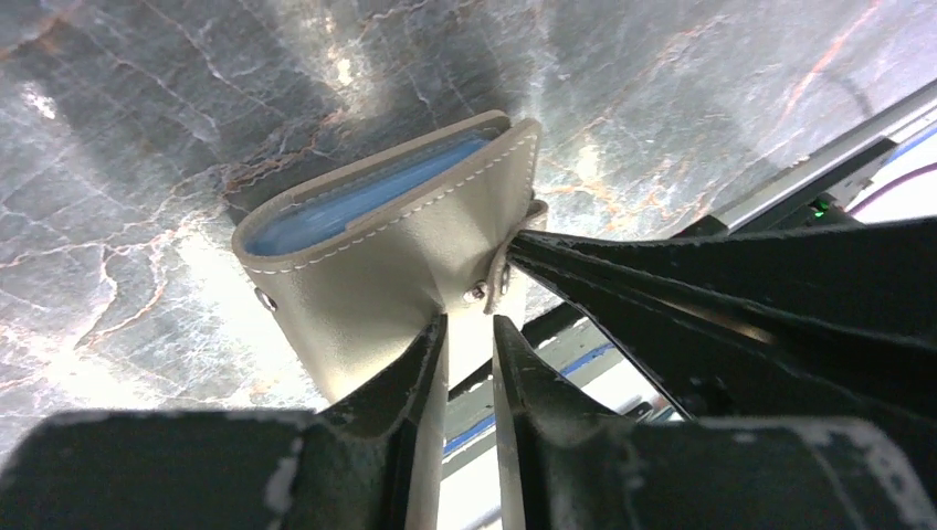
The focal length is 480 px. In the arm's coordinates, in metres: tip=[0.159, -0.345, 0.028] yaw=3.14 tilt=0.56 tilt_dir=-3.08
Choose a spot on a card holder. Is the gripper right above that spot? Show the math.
Card holder: at (366, 248)
Where the gripper would land: (461, 314)
Offset right in the image: about -0.026 m
Offset up in the image: about 0.047 m
Image right, in the arm's axes = (cos(yaw), sin(yaw)) = (cos(3.14), sin(3.14)) = (-1.000, 0.002)
Image up, in the arm's axes = (-sin(yaw), cos(yaw)) = (-0.002, -1.000)
Move = offset right * image right + offset up * image up = -0.026 * (-1.000, 0.002) + 0.047 * (-0.002, -1.000) = (0.026, -0.047) m
New position = tip + move = (0.159, -0.345) + (0.026, -0.047) = (0.185, -0.392) m
Length of the move = sqrt(0.026^2 + (-0.047)^2) = 0.054 m
Lined up (within 0.02 m)? 0.054 >= 0.02, so no
